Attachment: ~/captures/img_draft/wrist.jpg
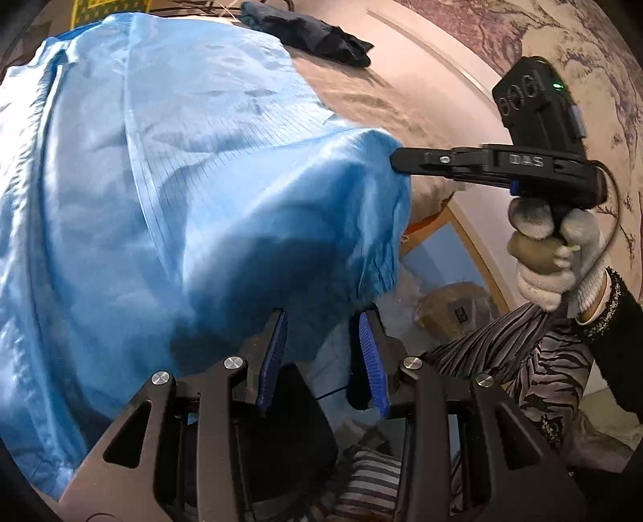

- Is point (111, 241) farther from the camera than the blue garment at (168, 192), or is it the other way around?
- The blue garment at (168, 192).
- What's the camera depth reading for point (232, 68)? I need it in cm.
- 23 centimetres.
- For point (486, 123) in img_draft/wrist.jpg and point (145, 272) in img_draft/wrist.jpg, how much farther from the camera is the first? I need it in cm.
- 65 centimetres.
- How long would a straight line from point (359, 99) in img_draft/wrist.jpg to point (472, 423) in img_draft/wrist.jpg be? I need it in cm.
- 42 centimetres.
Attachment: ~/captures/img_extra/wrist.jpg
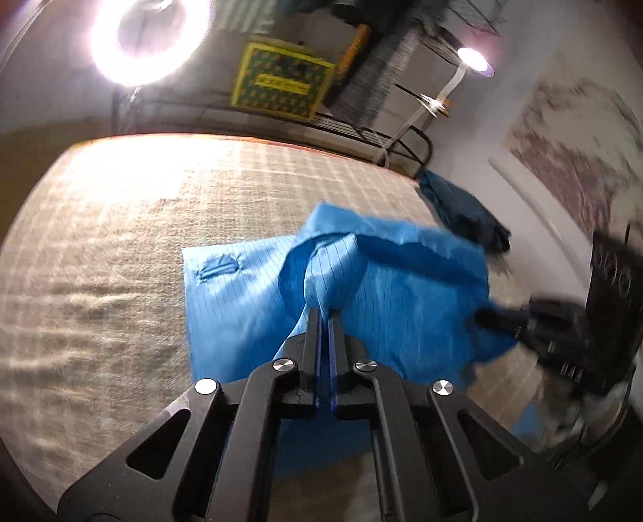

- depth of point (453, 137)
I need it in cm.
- 142 centimetres.
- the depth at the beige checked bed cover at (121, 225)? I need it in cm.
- 22 centimetres.
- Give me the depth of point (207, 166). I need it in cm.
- 35 centimetres.
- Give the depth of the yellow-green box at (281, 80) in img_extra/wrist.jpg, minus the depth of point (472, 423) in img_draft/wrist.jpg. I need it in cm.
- 71 centimetres.
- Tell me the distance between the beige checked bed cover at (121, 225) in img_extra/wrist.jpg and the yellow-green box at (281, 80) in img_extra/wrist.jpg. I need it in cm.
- 82 centimetres.
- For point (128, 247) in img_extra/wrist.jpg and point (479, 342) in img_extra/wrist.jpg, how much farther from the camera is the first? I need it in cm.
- 4 centimetres.
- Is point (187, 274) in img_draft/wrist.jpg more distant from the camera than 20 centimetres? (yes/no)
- No.
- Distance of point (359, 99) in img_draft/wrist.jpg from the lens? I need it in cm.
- 34 centimetres.
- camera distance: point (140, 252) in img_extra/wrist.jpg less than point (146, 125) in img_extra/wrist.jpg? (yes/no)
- Yes.
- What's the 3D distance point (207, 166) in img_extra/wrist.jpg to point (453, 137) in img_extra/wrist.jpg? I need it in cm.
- 168 centimetres.
